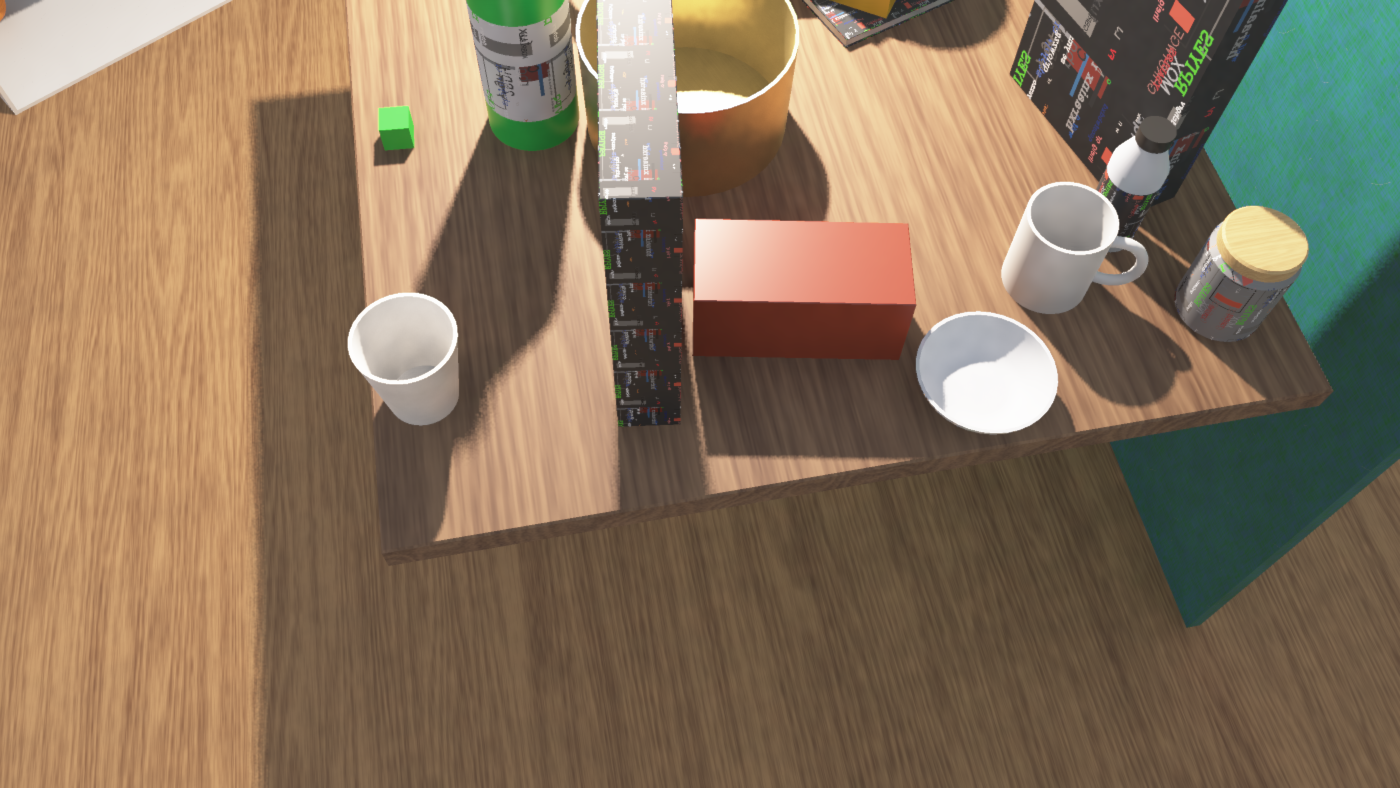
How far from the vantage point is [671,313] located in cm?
83.5

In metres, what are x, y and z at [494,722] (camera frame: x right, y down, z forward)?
(-0.268, 0.428, 1.530)

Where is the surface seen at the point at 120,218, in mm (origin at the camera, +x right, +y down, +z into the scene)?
(-950, -288, 1924)

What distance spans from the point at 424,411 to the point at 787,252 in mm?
323

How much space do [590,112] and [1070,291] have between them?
46.0cm

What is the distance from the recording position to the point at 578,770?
1502mm

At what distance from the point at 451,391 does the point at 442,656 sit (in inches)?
28.59

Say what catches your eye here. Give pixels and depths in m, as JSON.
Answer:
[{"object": "block", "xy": [396, 128], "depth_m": 1.100}, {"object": "bottle", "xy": [1138, 173], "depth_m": 0.992}]

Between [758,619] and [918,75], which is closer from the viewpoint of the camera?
[918,75]

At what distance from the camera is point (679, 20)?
1.16 metres

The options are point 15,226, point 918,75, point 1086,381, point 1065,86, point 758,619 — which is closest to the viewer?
point 1086,381

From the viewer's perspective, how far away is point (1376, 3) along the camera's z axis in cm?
107.7

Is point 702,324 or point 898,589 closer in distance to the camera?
point 702,324

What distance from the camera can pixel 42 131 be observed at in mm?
2012

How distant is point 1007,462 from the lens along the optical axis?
1734mm

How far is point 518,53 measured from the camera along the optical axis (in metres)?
1.02

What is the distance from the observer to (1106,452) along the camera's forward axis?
174.5 cm

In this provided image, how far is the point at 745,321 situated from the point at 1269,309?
44.5 cm
